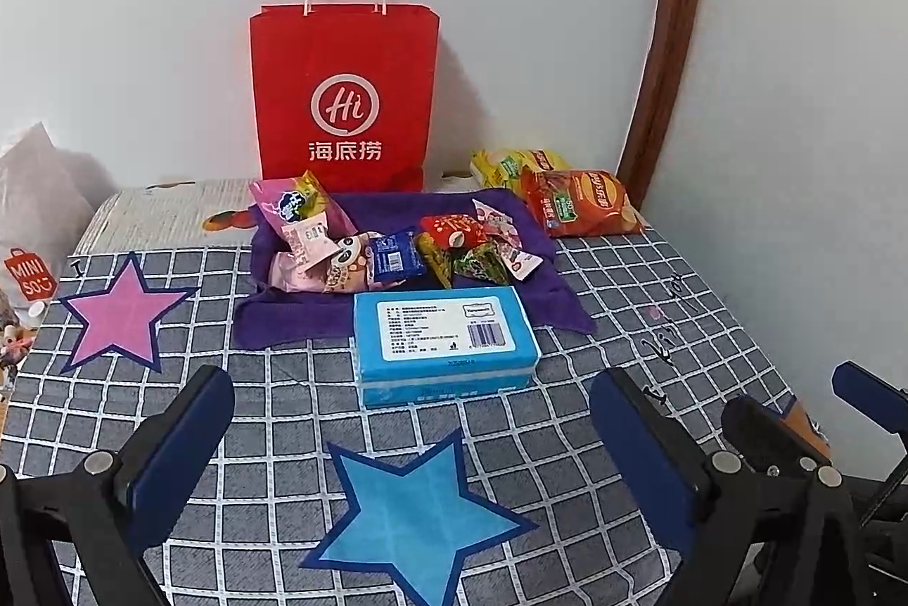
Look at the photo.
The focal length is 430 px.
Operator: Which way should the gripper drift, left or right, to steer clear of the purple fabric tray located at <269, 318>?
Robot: right
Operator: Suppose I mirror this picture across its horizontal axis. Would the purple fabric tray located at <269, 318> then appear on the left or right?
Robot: left
